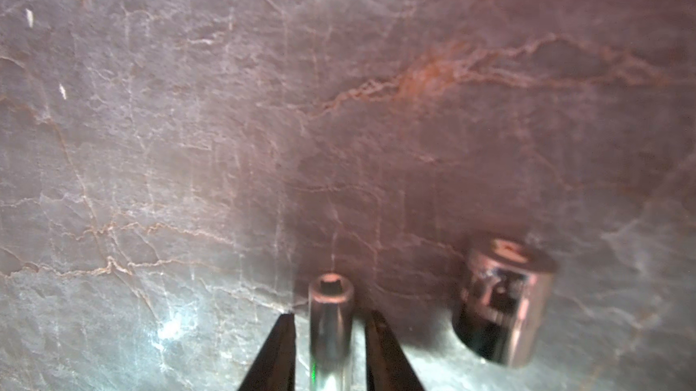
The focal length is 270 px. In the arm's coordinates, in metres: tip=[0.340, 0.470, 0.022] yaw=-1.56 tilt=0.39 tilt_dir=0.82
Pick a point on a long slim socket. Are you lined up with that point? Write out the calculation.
Long slim socket: pixel (329, 288)
Going straight down, the gripper lands at: (328, 330)
Gap right in the image ≈ 0.002 m
Gap up in the image ≈ 0.017 m
Image right, in the arm's axes = (cos(yaw), sin(yaw)) = (cos(-1.56), sin(-1.56)) = (0.011, -1.000)
Image up, in the arm's axes = (-sin(yaw), cos(yaw)) = (1.000, 0.011)
Move = gap right * image right + gap up * image up = 0.002 * (0.011, -1.000) + 0.017 * (1.000, 0.011) = (0.017, -0.002) m
Goal = tip + move = (0.340, 0.470) + (0.017, -0.002) = (0.357, 0.468) m
Length of the move = sqrt(0.017^2 + (-0.002)^2) = 0.017 m
Lined up (within 0.02 m)? 0.017 < 0.02, so yes
